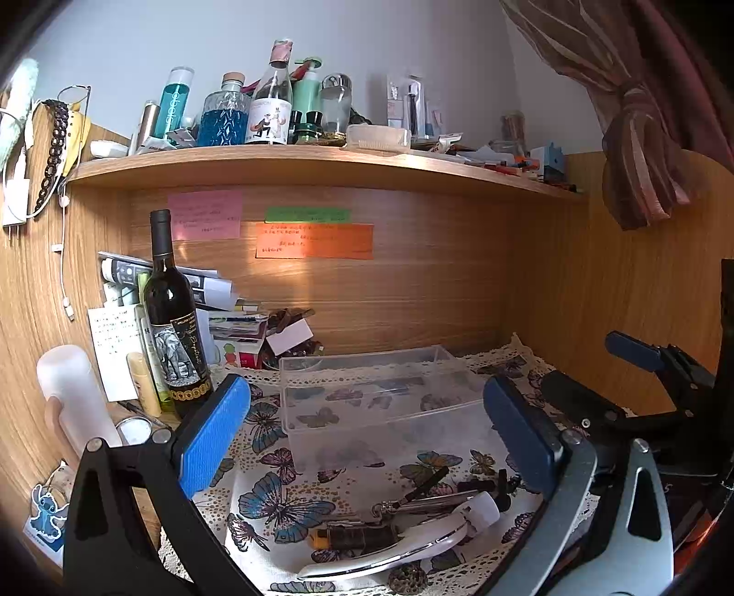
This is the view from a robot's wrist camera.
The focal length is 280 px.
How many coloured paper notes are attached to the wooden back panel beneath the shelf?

There are three coloured paper notes on the back panel.

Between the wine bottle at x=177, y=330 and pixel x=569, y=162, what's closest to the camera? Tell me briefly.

Closer: the wine bottle at x=177, y=330

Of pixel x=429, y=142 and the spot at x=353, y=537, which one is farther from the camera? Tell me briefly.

Pixel x=429, y=142, by depth.

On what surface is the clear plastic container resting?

A lace-edged cloth printed with butterflies

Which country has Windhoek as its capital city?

Windhoek is the capital city of Namibia.

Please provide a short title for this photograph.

Robotic Grippers Before a Cluttered Wooden Nook

